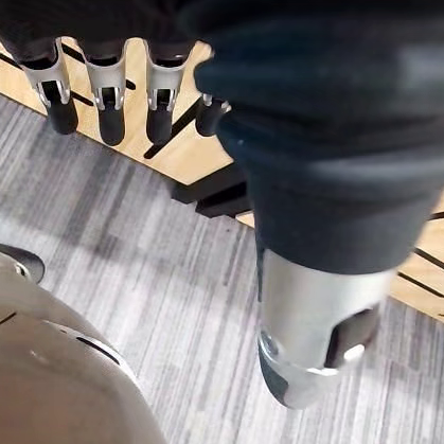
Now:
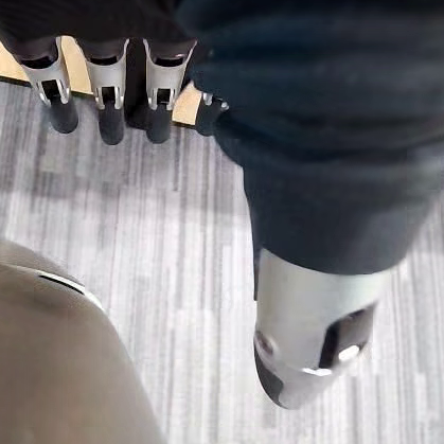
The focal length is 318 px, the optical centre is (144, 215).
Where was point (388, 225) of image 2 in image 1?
on the gripper
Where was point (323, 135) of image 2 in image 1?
on the gripper
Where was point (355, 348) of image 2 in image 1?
on the gripper
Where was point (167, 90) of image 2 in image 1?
on the gripper
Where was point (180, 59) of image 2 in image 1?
on the gripper
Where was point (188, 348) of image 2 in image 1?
out of view
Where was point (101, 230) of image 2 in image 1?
[146, 308]
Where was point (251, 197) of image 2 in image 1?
on the gripper
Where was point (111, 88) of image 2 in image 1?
on the gripper
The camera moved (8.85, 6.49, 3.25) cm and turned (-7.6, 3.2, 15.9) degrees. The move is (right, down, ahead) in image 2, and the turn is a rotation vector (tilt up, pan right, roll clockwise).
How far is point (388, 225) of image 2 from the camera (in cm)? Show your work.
Same point in image 1: it moves with the camera, so can't triangulate
Depth ≈ 6.1 cm
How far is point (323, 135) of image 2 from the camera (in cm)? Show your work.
Same point in image 1: it moves with the camera, so can't triangulate
Depth ≈ 5.6 cm
